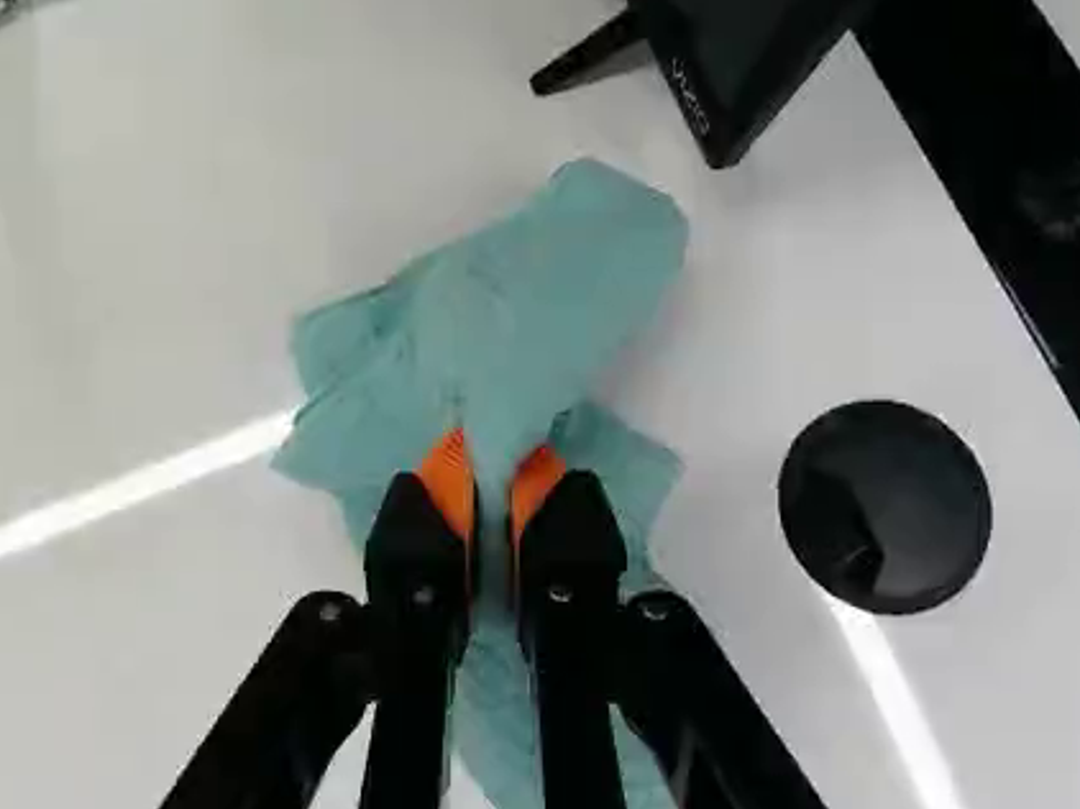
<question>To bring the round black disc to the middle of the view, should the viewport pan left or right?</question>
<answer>right</answer>
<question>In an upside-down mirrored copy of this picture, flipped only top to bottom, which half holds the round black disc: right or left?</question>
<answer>right</answer>
